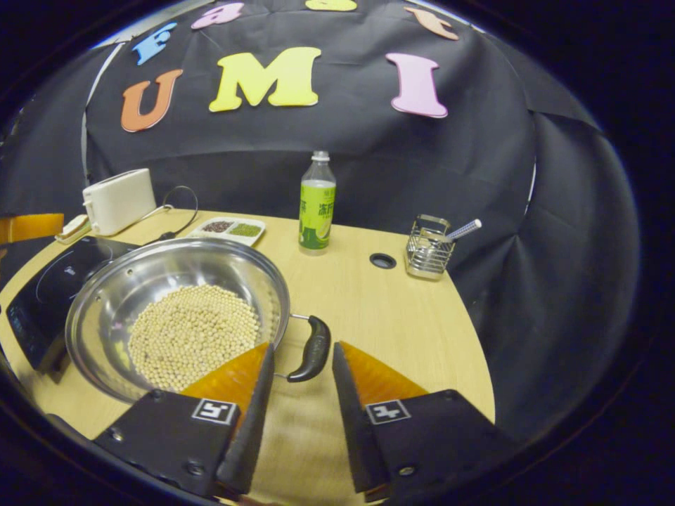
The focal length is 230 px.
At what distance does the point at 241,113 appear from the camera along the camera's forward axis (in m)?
0.523

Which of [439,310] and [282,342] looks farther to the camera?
[439,310]

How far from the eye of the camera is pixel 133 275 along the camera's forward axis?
0.220 meters

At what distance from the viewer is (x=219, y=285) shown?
0.893ft

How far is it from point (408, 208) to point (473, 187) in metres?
0.248

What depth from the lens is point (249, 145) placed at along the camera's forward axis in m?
0.576

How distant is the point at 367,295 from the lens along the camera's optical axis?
1.151ft

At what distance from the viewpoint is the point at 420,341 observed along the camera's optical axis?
275 mm

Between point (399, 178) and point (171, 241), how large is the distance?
1.982ft

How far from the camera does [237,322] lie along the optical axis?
23.0 cm

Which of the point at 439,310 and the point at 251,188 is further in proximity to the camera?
the point at 251,188

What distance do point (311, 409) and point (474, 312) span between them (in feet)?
2.934

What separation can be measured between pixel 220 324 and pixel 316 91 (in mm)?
697

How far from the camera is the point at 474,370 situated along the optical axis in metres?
0.228

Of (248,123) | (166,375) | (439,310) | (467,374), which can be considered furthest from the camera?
(248,123)

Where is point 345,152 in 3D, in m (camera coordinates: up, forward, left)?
(0.326, 0.592, -0.033)

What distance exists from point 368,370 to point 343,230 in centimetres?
46.7

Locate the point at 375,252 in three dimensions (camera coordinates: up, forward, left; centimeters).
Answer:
(0.1, 47.6, -8.1)

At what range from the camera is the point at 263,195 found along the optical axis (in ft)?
2.162

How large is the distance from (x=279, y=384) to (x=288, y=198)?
59.1 centimetres

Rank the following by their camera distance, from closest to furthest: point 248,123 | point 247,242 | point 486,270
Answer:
point 247,242 → point 248,123 → point 486,270

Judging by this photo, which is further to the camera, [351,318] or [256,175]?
[256,175]

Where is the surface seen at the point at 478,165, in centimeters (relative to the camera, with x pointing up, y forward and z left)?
(31.2, 56.6, -46.2)
